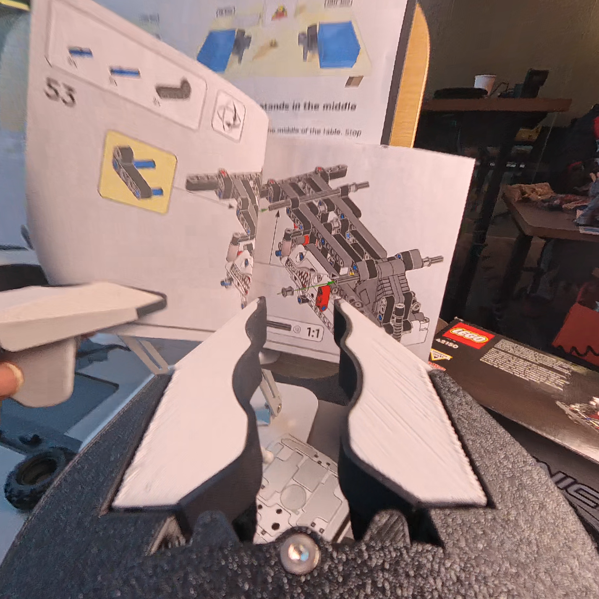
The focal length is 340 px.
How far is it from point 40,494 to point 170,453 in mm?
315

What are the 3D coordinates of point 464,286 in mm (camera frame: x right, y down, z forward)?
(850, -44, 1749)

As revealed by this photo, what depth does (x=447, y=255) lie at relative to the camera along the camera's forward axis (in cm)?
19.1

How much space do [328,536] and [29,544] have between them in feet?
0.863

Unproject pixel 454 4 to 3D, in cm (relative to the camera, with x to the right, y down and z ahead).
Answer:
(117.8, -218.2, 282.8)

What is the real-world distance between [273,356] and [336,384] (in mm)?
250

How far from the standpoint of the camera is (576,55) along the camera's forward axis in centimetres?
268.5

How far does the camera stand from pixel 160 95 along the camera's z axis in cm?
16.0

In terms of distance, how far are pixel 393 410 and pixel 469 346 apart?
0.207 metres

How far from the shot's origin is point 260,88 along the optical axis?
22.7cm

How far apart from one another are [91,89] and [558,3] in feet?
12.194

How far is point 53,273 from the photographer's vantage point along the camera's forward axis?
15.7 cm

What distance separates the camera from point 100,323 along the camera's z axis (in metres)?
0.150

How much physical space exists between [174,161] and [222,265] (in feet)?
0.177

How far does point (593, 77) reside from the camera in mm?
2686

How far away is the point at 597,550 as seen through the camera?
17.0 cm

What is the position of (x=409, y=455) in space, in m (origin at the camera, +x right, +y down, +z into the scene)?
(0.023, 0.034, 0.068)

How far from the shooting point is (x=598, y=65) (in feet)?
8.722
